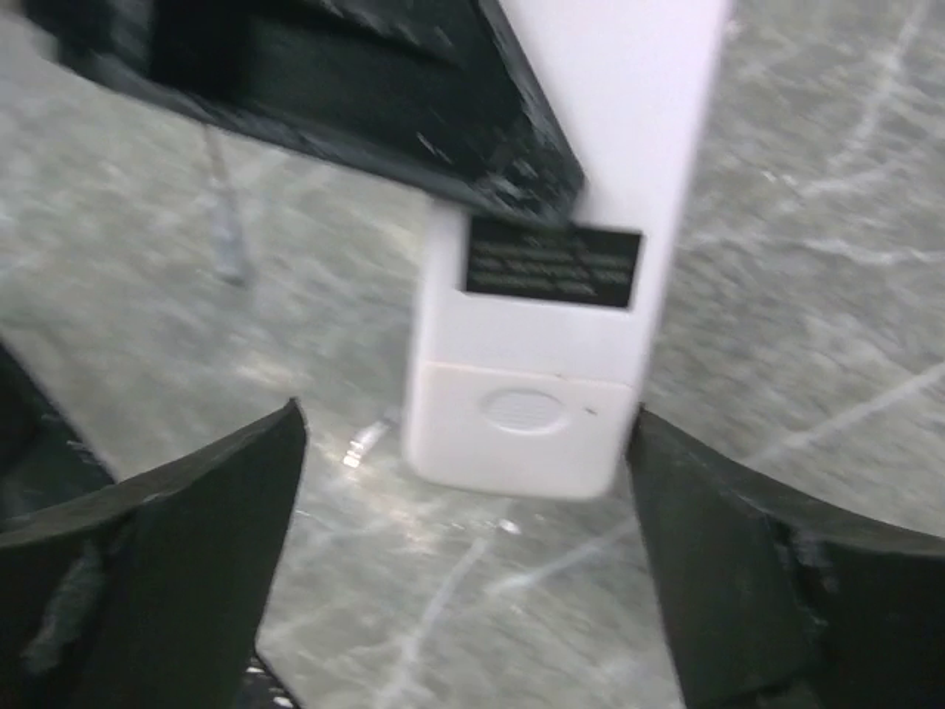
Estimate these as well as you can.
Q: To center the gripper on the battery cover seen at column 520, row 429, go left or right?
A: Right
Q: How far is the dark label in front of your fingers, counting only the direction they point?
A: Roughly 9 millimetres
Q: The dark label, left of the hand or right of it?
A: Right
